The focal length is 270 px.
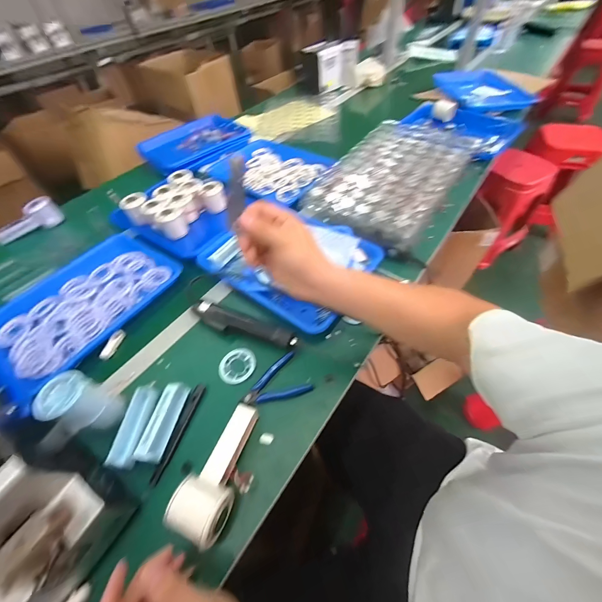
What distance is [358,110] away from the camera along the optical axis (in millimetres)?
1247

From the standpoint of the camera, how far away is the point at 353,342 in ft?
1.53

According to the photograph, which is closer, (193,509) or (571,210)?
(193,509)

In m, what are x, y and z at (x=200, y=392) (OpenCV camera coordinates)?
(-0.161, 0.147, 0.433)

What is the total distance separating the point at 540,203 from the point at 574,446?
1665 millimetres

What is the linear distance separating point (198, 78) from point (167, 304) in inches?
64.77

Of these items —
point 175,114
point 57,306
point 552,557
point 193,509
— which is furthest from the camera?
point 175,114

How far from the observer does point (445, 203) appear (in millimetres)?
663

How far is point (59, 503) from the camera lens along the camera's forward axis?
0.29 metres

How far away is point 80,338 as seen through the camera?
503mm

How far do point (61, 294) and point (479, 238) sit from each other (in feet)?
4.51

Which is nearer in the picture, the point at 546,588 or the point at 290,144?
the point at 546,588

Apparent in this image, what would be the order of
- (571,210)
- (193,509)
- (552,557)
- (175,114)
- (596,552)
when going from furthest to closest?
(175,114)
(571,210)
(193,509)
(552,557)
(596,552)

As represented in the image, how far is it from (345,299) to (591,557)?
0.873 ft

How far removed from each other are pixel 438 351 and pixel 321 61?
127.1 cm

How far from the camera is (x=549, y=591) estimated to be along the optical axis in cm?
16.7

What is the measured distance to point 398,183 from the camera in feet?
2.29

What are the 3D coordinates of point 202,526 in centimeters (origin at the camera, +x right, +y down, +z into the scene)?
(-10.8, 24.7, 29.4)

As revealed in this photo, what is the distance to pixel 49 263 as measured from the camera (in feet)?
2.10

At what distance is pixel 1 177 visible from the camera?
1599mm

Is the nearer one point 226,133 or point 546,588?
point 546,588

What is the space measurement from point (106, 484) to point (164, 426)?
8.6 centimetres

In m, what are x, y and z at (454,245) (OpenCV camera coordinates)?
(0.645, -0.230, 1.123)
